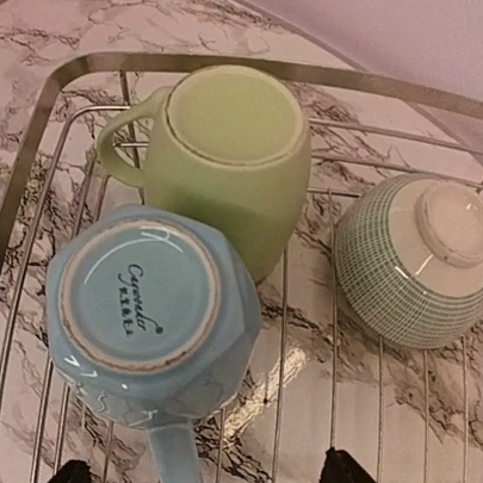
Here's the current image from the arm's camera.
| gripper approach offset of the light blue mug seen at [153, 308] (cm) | 3.7 |
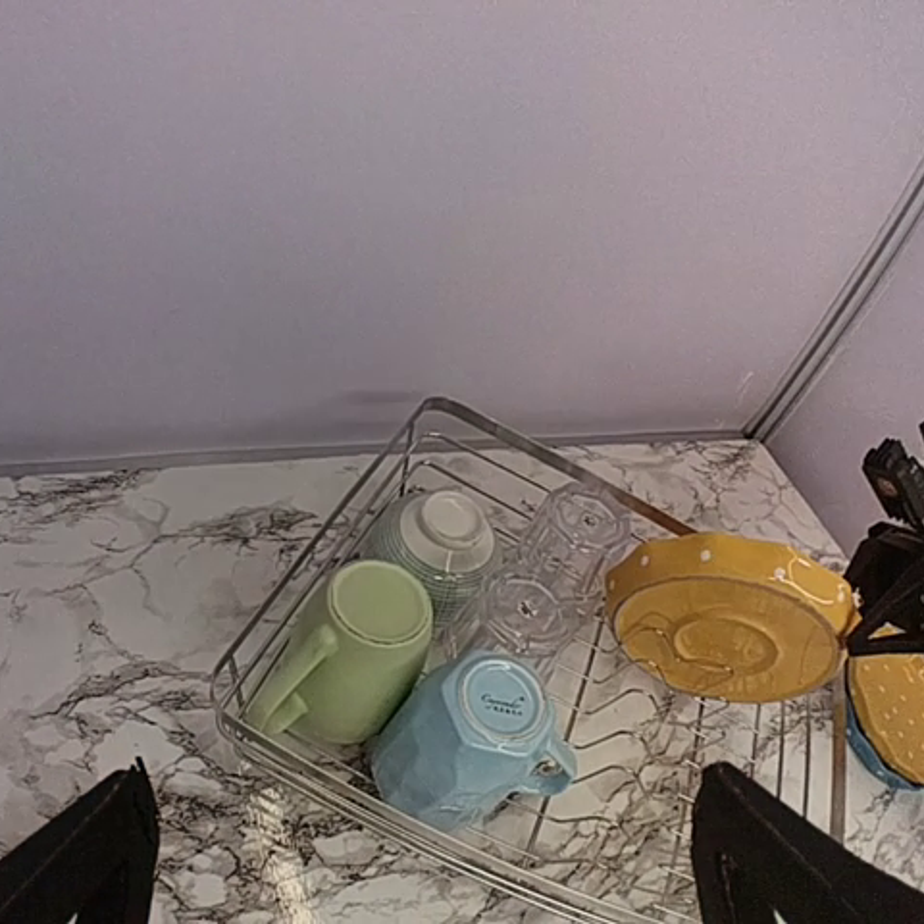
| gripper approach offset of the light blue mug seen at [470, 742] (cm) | 14.9 |
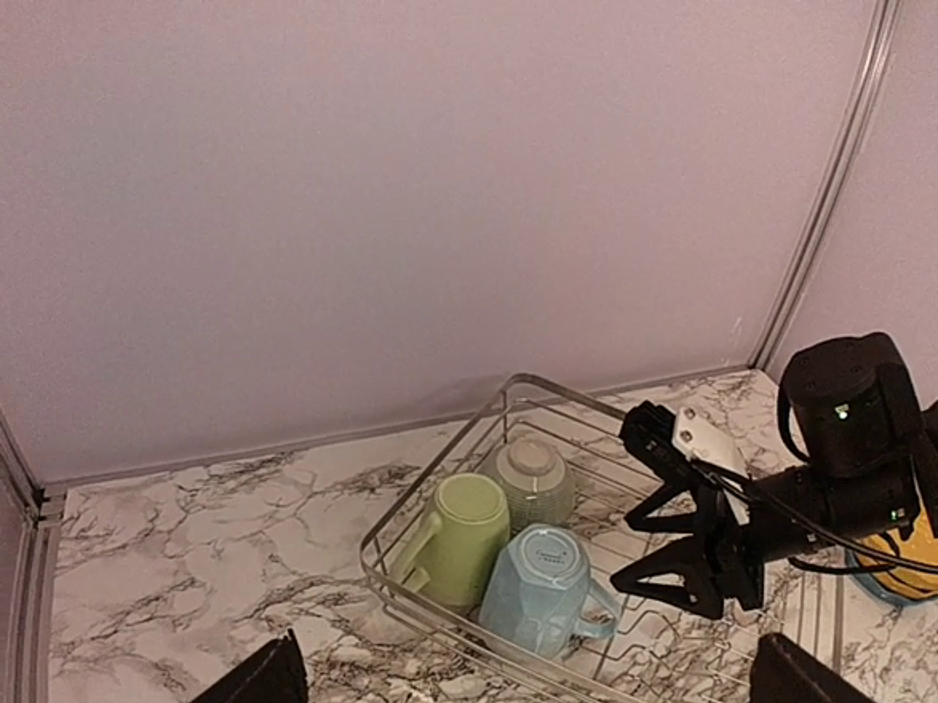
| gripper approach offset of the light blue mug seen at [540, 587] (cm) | 21.2 |
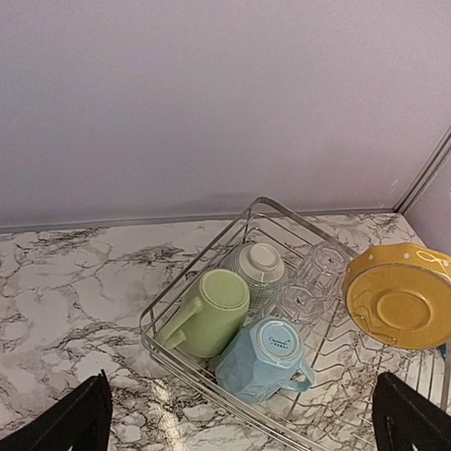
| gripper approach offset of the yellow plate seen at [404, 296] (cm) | 23.8 |
